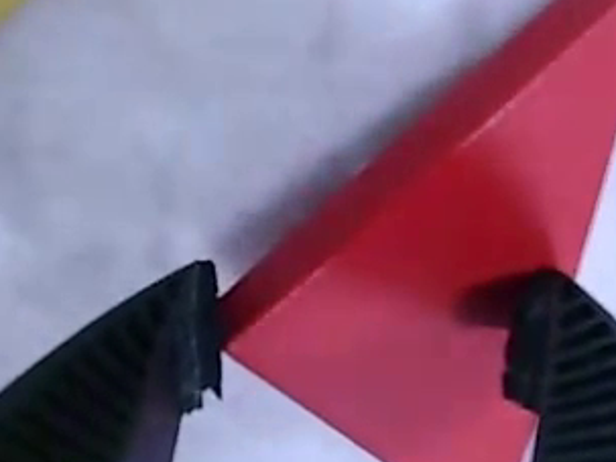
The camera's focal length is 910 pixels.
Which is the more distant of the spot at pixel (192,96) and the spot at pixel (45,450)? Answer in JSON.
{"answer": "spot at pixel (192,96)"}

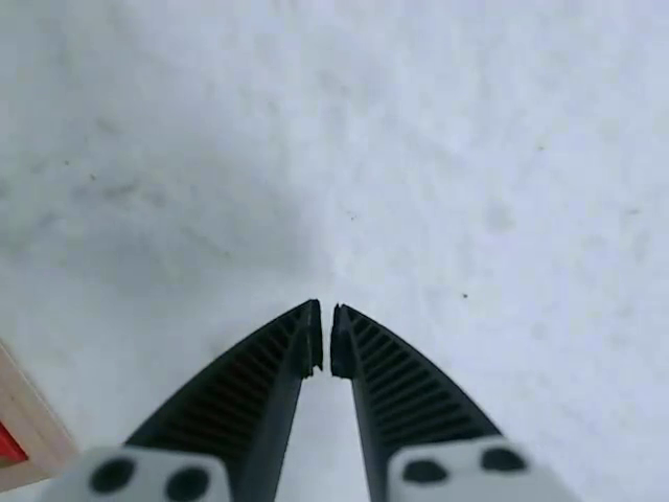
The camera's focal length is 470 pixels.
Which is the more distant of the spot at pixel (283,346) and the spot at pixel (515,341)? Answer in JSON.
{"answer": "spot at pixel (515,341)"}

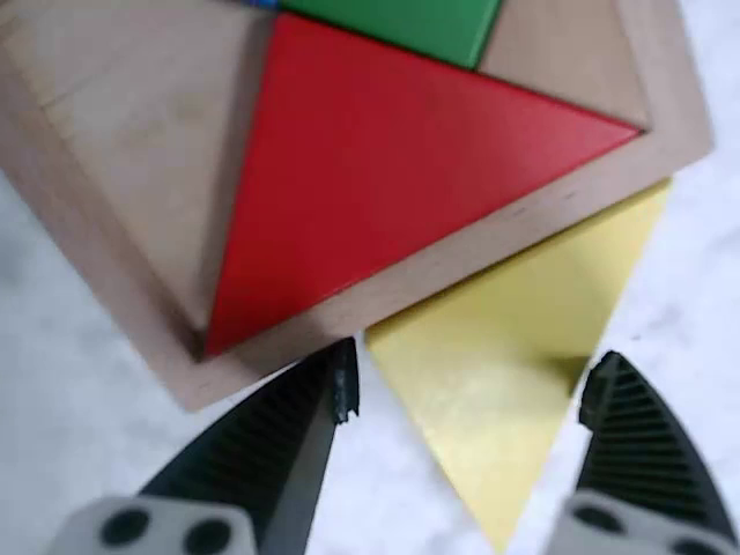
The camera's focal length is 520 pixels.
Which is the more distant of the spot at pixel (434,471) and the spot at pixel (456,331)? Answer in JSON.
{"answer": "spot at pixel (434,471)"}

